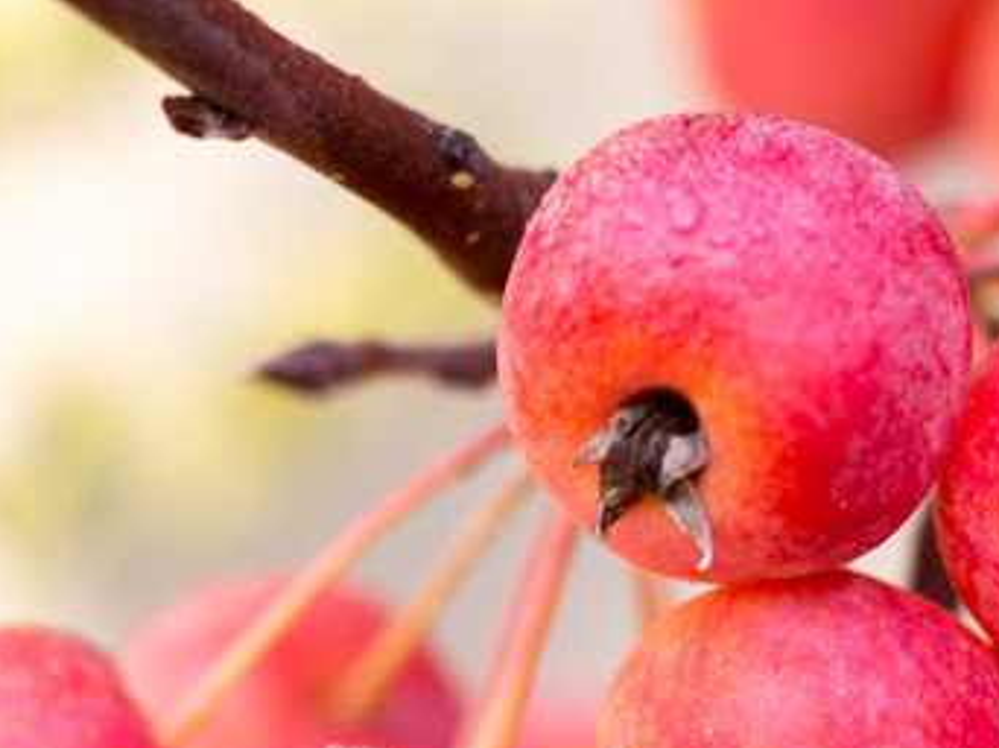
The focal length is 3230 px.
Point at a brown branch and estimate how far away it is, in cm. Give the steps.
Location: (378, 360)
Opposite edges: (252, 372), (495, 360)
Apparent size = sqrt((495 - 252)**2 + (372 - 360)**2) = 243 px
Real size ~ 1.2 cm
Distance from the camera = focal length * real size / apparent size = 3230 * 1.2 / 243 = 16.0 cm
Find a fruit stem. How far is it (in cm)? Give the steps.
Location: (319, 582)
Opposite edges: (159, 734), (503, 425)
Apparent size = sqrt((503 - 159)**2 + (734 - 425)**2) = 462 px
Real size ~ 2.3 cm
Distance from the camera = focal length * real size / apparent size = 3230 * 2.3 / 462 = 16.1 cm
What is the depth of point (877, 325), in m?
0.127
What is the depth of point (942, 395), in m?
0.130
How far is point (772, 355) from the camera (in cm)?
12.6
